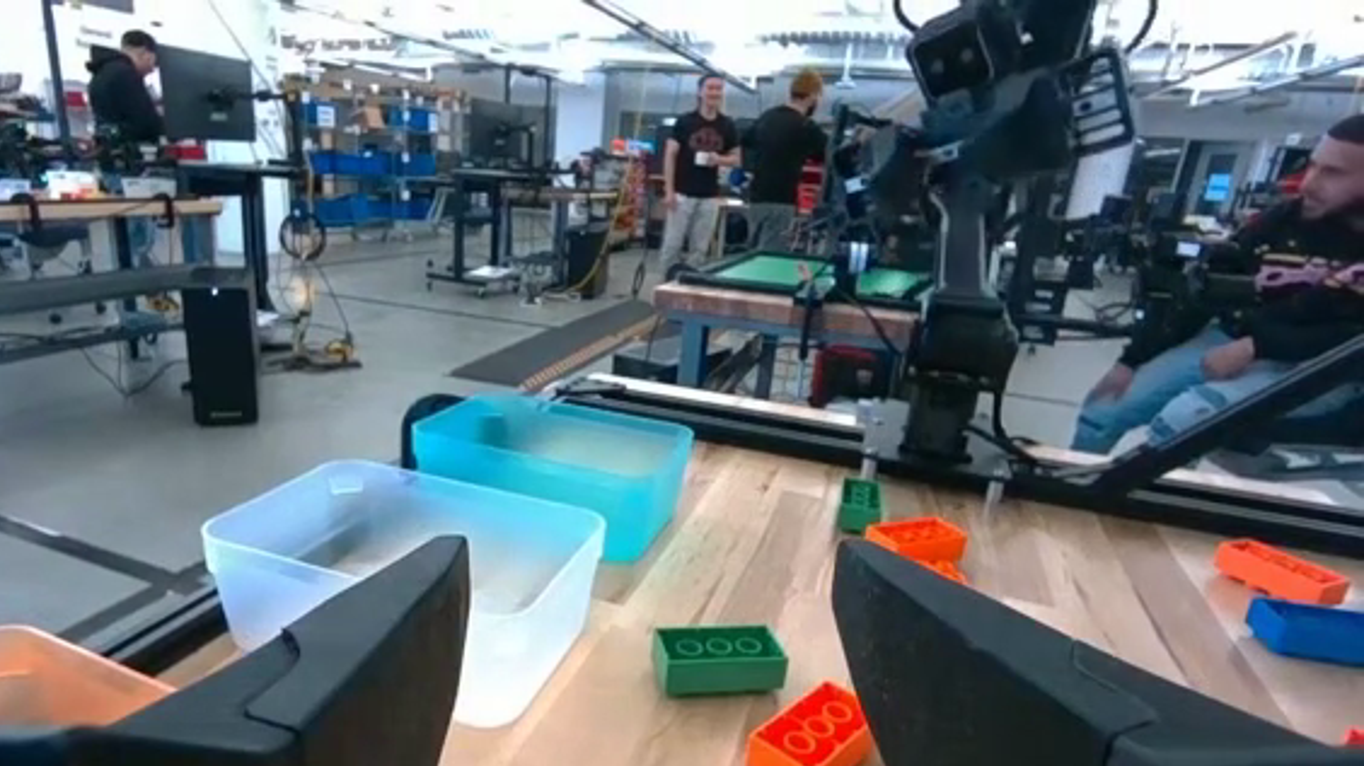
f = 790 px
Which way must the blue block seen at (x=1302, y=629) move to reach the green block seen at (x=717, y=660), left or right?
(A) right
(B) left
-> B
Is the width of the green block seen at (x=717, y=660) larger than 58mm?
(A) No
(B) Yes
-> A
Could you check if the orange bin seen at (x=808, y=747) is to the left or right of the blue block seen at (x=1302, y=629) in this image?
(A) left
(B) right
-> A
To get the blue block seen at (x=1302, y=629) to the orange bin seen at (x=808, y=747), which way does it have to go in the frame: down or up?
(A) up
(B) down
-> B
